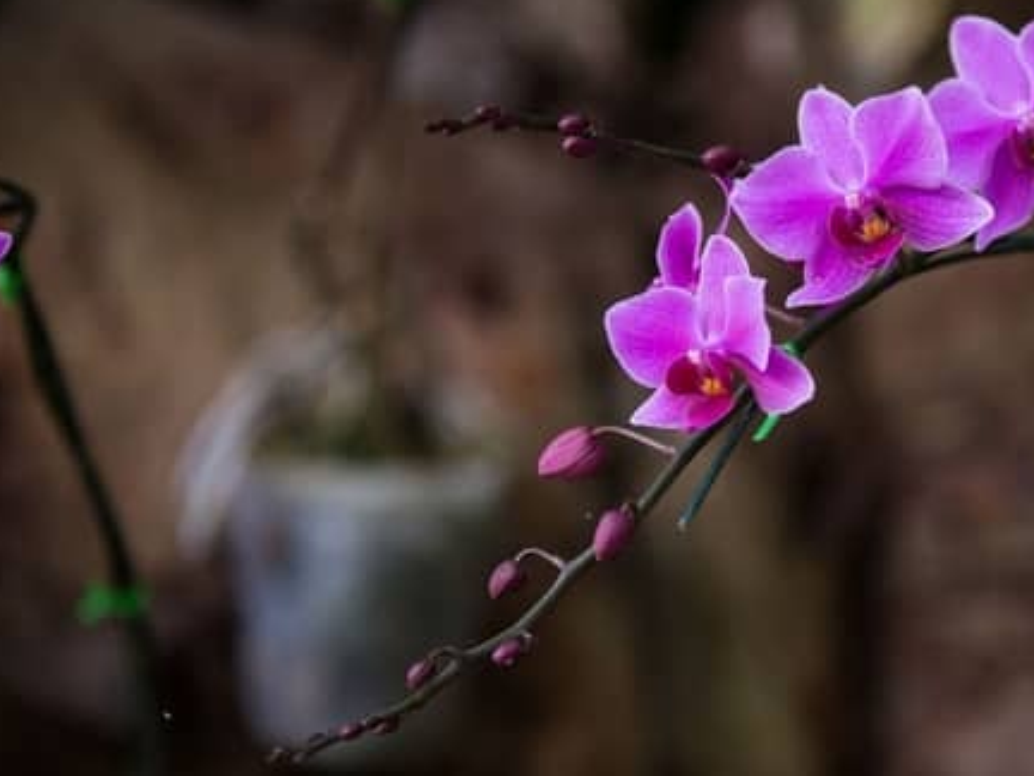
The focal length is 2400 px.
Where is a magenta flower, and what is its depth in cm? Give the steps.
Location: (855, 192)
Edge pixels: (750, 233), (946, 154)
Size in the image = √((946 − 750)² + (233 − 154)²) = 211 px
Physical size ≈ 5.6 cm
Distance = focal length × physical size ÷ size in the image = 2400 × 5.6 ÷ 211 = 63.7 cm
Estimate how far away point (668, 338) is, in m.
0.64
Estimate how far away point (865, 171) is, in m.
0.64
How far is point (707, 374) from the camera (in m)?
0.64
